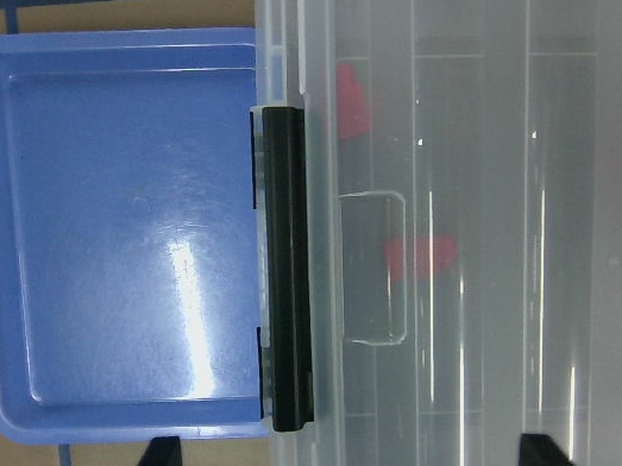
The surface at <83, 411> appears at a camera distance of 19 inches.
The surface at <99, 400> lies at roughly 19 inches from the camera.
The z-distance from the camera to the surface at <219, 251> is 19 inches.
